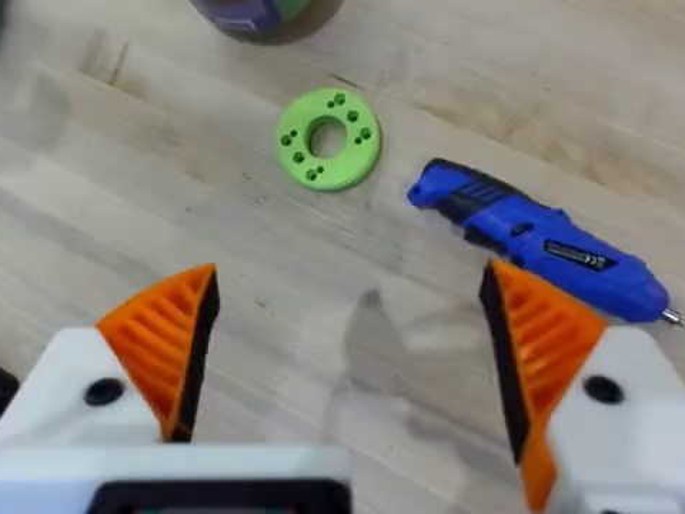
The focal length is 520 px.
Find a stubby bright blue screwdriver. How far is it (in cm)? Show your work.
Location: (510, 223)
Edge pixels: (421, 176), (670, 307)
Size in pixels = sqrt((670 - 421)^2 + (307 - 176)^2) = 281 px
Real size ≈ 20.1 cm
Depth = focal length * real size / size in pixels = 520 * 20.1 / 281 = 37.2 cm
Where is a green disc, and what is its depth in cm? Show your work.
Location: (326, 106)
Edge pixels: (292, 102), (366, 176)
Size in pixels = sqrt((366 - 292)^2 + (176 - 102)^2) = 105 px
Real size ≈ 9.1 cm
Depth = focal length * real size / size in pixels = 520 * 9.1 / 105 = 45.1 cm
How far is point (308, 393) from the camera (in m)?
0.446
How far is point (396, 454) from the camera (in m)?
0.430
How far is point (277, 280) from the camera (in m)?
0.460
